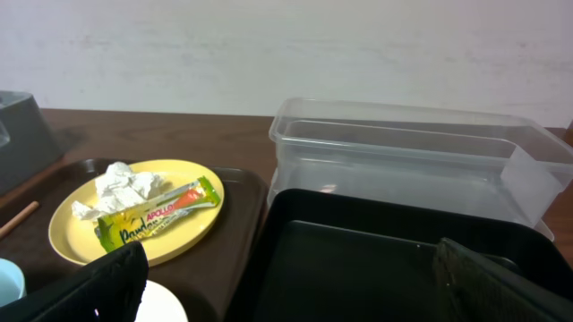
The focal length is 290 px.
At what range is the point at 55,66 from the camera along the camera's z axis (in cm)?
58.4

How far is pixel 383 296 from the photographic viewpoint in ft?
0.858

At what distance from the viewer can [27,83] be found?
606mm

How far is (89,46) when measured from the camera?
0.560 m

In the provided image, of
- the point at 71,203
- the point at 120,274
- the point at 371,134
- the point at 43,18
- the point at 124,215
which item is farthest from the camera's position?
the point at 43,18

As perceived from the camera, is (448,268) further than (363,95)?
No

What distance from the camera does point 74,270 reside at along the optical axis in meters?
0.277

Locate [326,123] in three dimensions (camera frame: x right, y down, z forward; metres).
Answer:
(0.059, -0.050, 0.403)

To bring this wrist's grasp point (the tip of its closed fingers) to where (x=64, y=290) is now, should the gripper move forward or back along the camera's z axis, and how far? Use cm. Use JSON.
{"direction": "back", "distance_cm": 3.0}

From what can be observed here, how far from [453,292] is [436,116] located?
1.173 ft

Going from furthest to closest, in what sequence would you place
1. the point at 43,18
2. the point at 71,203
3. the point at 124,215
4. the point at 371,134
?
the point at 43,18
the point at 371,134
the point at 71,203
the point at 124,215

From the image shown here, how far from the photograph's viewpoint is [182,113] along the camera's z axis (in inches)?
24.37

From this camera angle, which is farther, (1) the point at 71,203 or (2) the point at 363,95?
(2) the point at 363,95

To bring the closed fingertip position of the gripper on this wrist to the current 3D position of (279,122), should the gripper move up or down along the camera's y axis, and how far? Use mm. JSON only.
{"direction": "up", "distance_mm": 80}

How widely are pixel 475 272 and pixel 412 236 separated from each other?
0.269m

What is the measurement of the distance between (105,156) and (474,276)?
52.0cm

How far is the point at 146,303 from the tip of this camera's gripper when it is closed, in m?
0.181

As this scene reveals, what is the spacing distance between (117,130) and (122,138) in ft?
0.135

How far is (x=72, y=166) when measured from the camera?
0.418 metres

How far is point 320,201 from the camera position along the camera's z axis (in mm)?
329

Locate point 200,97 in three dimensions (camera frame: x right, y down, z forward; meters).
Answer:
(-0.171, -0.129, 0.598)

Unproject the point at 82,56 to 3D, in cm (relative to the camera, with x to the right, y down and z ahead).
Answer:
(-39.8, -20.4, 57.0)

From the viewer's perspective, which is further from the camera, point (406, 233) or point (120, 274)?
point (406, 233)

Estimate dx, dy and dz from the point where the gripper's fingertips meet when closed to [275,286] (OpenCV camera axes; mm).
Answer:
(-8, 84, 176)

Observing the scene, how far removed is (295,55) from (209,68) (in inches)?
6.73

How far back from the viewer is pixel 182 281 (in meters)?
0.273

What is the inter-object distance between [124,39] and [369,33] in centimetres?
45.9
